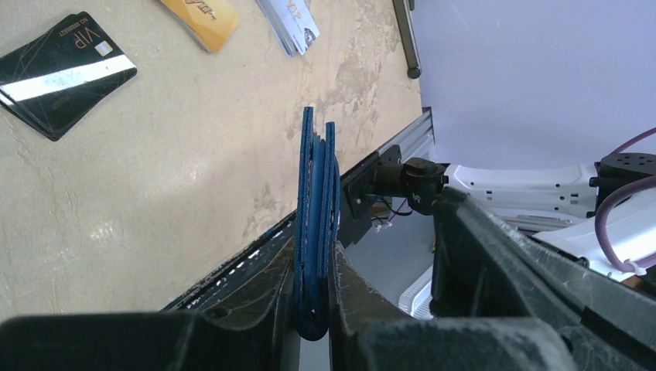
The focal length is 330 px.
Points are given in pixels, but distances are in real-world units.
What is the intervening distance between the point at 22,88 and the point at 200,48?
16.1 cm

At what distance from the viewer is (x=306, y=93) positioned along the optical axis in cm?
48.5

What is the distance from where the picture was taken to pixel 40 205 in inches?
10.15

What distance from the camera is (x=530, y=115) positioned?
2.293 feet

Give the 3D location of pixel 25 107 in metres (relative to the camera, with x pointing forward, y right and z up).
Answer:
(0.237, -0.222, 0.059)

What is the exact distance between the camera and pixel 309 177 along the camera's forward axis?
0.116 metres

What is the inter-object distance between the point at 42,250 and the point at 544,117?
0.819 metres

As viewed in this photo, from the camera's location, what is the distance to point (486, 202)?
507 mm

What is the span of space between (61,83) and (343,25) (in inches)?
16.11

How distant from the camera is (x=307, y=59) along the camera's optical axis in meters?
0.481

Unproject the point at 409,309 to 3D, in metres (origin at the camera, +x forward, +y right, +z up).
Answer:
(0.742, 0.171, -0.271)

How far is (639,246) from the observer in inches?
12.30

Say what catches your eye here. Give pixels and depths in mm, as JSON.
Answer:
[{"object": "black card", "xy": [62, 73], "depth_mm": 252}, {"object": "card holder", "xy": [315, 224], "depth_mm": 112}]

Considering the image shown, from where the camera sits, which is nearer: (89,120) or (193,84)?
(89,120)

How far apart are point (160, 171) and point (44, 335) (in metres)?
0.333

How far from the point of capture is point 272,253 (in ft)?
1.480

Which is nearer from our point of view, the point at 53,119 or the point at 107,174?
the point at 53,119
